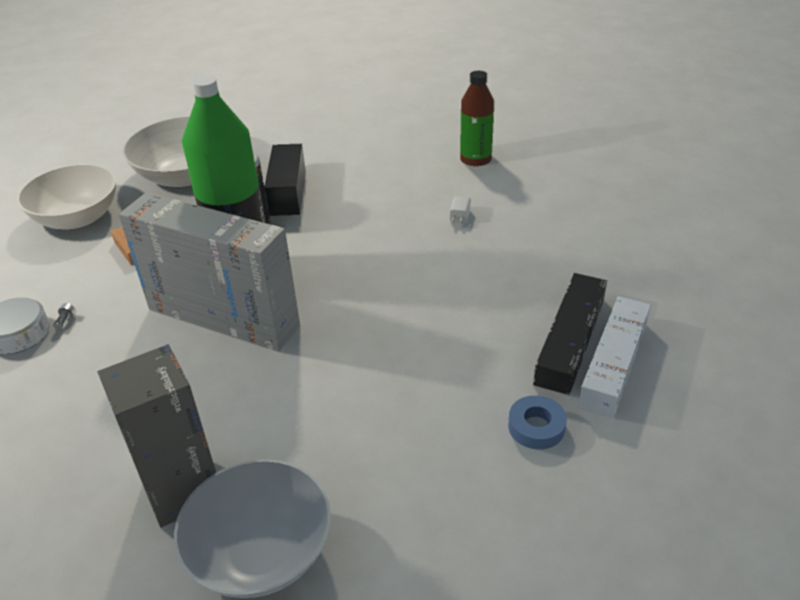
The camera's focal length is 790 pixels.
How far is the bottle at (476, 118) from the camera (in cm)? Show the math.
True span ≈ 16.4 cm
Edges: (475, 165), (479, 70)
Apparent span = sqrt((479 - 475)^2 + (165 - 70)^2) = 95 px
Depth = focal length * true span / apparent span = 790 * 16.4 / 95 = 136.4 cm
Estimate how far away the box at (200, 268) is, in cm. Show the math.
True span ≈ 22.9 cm
Edges: (130, 250), (294, 293)
Apparent span = sqrt((294 - 130)^2 + (293 - 250)^2) = 170 px
Depth = focal length * true span / apparent span = 790 * 22.9 / 170 = 106.4 cm
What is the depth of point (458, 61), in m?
1.73
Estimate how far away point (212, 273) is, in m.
1.01
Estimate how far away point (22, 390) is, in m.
1.01
